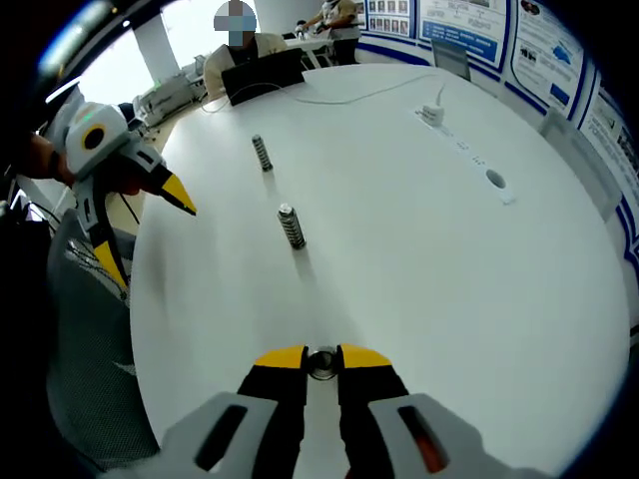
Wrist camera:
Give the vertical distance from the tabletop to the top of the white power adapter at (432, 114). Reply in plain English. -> Its top is 1.7 inches up.
